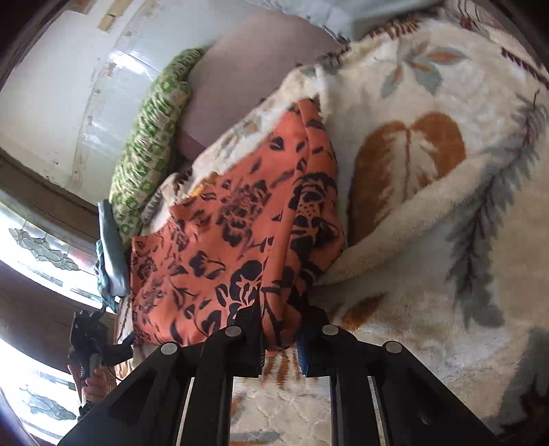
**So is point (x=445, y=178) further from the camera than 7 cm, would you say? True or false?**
True

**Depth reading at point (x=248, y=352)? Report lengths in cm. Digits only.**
7.3

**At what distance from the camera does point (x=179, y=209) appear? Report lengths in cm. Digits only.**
29.5

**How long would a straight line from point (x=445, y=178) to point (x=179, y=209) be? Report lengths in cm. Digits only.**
32.4

